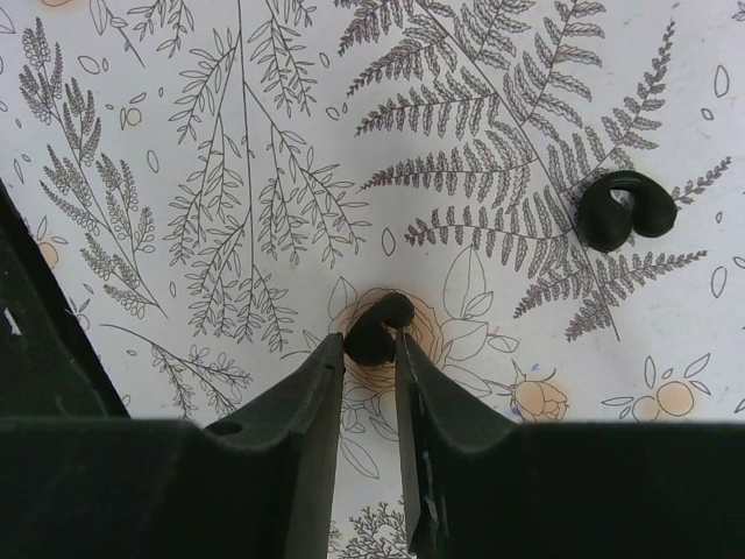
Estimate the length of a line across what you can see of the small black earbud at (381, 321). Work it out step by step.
Real size ~ 3.0 cm
Edges: (361, 364), (396, 292)
Apparent size = sqrt((396 - 361)**2 + (364 - 292)**2) = 80 px
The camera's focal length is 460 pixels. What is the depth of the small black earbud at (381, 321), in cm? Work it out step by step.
Distance from the camera = focal length * real size / apparent size = 460 * 3.0 / 80 = 17.2 cm
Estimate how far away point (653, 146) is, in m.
0.138
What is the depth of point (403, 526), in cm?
17.9
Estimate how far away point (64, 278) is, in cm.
17.9
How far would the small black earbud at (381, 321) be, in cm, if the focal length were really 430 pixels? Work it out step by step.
Distance from the camera = focal length * real size / apparent size = 430 * 3.0 / 80 = 16.1 cm
